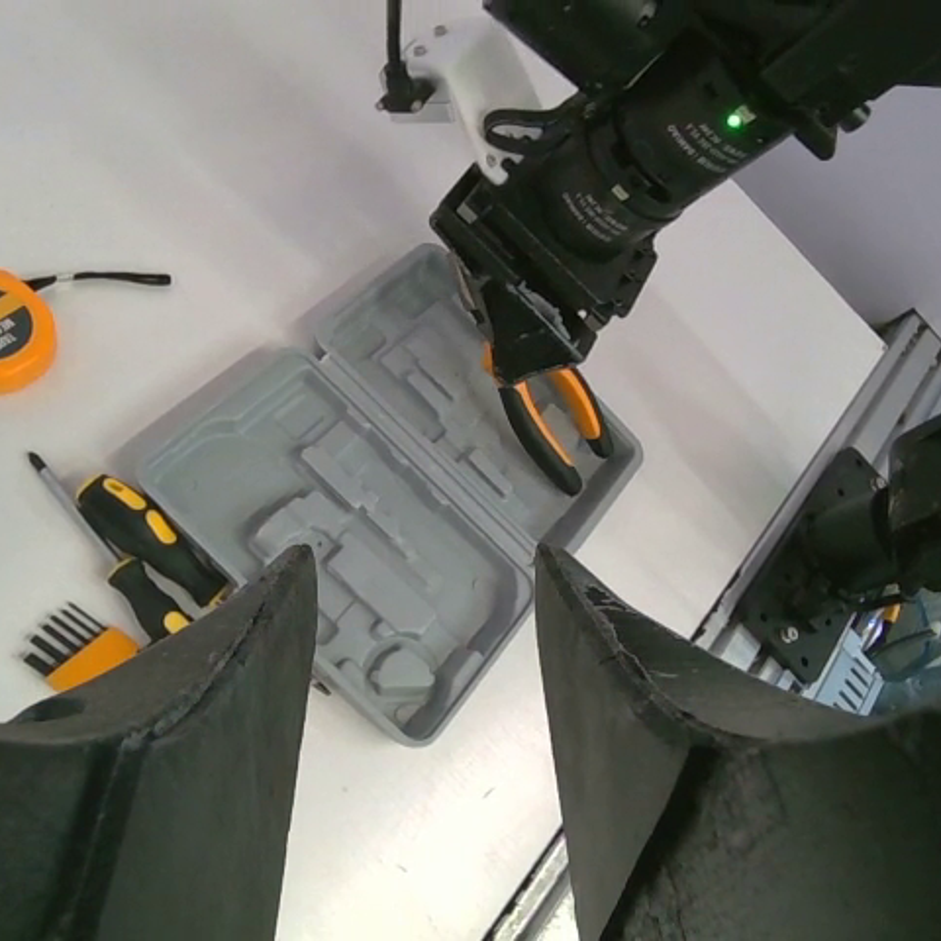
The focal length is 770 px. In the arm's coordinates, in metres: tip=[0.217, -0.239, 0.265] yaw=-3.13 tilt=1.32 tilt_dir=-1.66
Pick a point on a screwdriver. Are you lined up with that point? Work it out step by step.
Screwdriver: pixel (122, 514)
Spot straight below the gripper: (235, 713)
Offset right in the image ~ -0.064 m
Offset up in the image ~ 0.085 m
Image right, in the arm's axes = (cos(yaw), sin(yaw)) = (cos(-3.13), sin(-3.13)) = (-1.000, -0.012)
Image up, in the arm's axes = (-sin(yaw), cos(yaw)) = (0.012, -1.000)
Move = offset right * image right + offset up * image up = -0.064 * (-1.000, -0.012) + 0.085 * (0.012, -1.000) = (0.065, -0.084) m
Target = tip + move = (0.217, -0.239) + (0.065, -0.084) = (0.282, -0.323) m
Distance to move = sqrt(0.065**2 + (-0.084)**2) = 0.106 m
Lined up (within 0.02 m)? 0.106 >= 0.02, so no
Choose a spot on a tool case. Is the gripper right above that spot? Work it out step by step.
Tool case: pixel (365, 449)
Spot straight below the gripper: (235, 713)
Offset right in the image ~ 0.058 m
Offset up in the image ~ 0.144 m
Image right, in the arm's axes = (cos(yaw), sin(yaw)) = (cos(-3.13), sin(-3.13)) = (-1.000, -0.012)
Image up, in the arm's axes = (-sin(yaw), cos(yaw)) = (0.012, -1.000)
Move = offset right * image right + offset up * image up = 0.058 * (-1.000, -0.012) + 0.144 * (0.012, -1.000) = (-0.056, -0.145) m
Target = tip + move = (0.217, -0.239) + (-0.056, -0.145) = (0.161, -0.384) m
Distance to move = sqrt((-0.056)**2 + (-0.145)**2) = 0.155 m
Lined up (within 0.02 m)? 0.155 >= 0.02, so no
